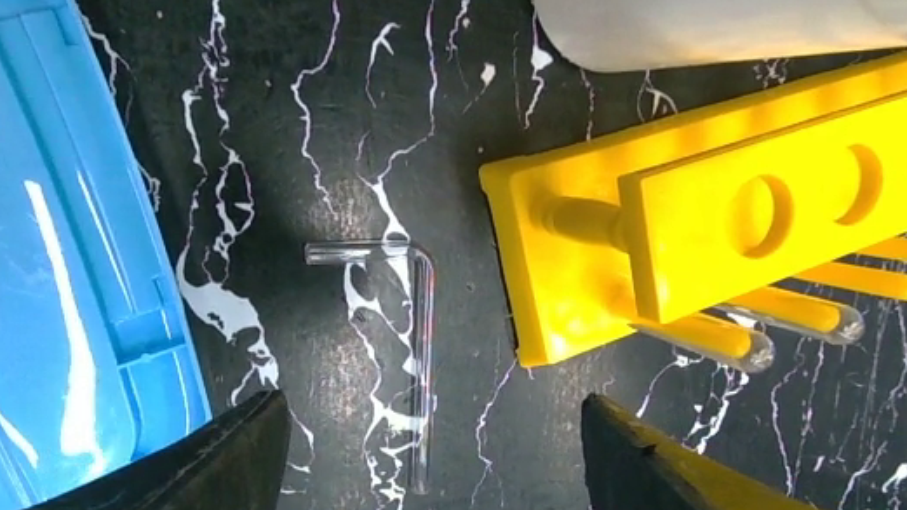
### Measure how far the blue lid is from the gripper's fingertips. Report lengths in cm.
12.9 centimeters

